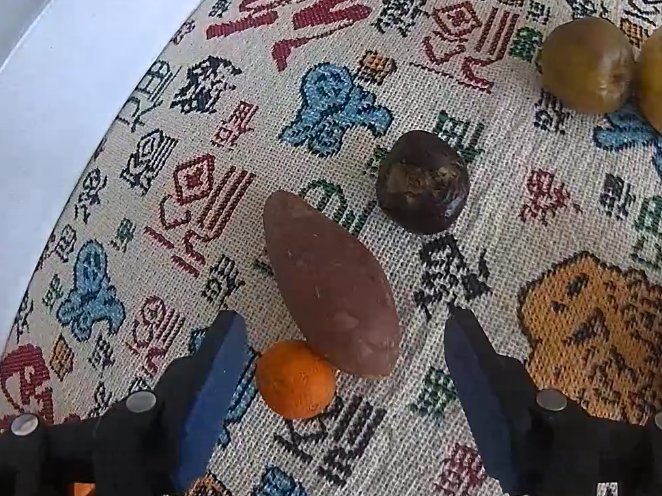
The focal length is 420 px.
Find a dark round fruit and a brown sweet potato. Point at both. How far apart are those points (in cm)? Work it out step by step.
Dark round fruit: at (422, 182), depth ≈ 16.1 cm
Brown sweet potato: at (329, 284), depth ≈ 15.1 cm
Difference in the image plane ≈ 5.2 cm
Depth difference = 16.1 - 15.1 = 1.0 cm
Total distance = sqrt(difference in the image plane^2 + depth difference^2) = sqrt(5.2^2 + 1.0^2) = 5.3 cm
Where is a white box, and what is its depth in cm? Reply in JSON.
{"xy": [16, 144], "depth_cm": 19.5}
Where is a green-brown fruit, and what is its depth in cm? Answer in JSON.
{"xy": [587, 66], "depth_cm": 15.1}
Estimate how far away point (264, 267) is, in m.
0.193
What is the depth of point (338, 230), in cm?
16.6
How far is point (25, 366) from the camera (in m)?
0.205
